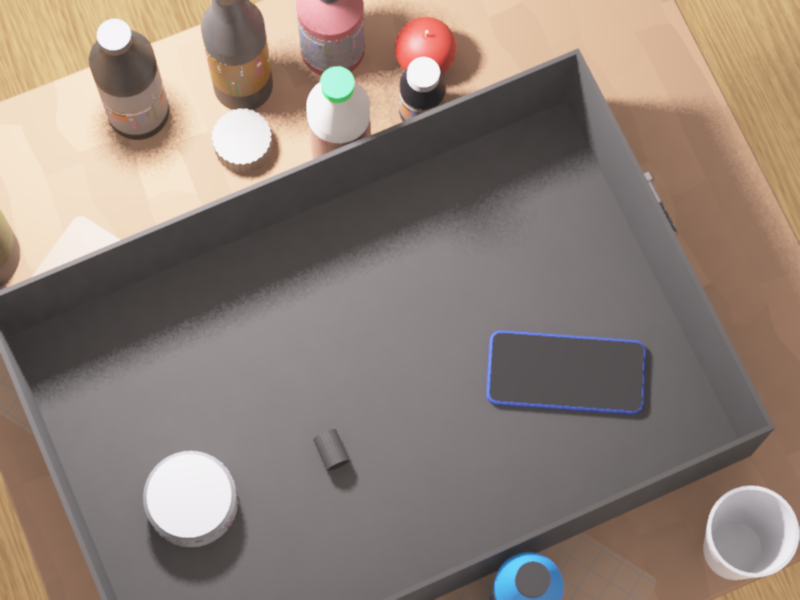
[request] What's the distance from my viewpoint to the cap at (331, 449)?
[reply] ~1.81 meters
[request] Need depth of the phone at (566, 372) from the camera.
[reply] ~1.85 meters
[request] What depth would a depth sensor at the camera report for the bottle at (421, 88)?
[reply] ~1.85 meters
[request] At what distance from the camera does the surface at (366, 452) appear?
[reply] ~1.84 meters
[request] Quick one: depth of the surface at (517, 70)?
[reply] ~1.95 meters
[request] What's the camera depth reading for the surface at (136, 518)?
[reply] ~1.82 meters
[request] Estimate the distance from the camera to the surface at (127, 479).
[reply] ~1.83 meters
